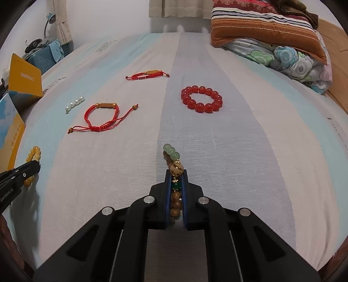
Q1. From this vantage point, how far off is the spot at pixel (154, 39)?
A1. It's 66.4 cm away.

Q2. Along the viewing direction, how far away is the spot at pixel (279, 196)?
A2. Depth: 10.6 cm.

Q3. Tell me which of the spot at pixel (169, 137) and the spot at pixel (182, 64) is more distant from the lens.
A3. The spot at pixel (182, 64), I'd say.

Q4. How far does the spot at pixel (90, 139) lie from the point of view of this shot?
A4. Looks like 14.7 cm.

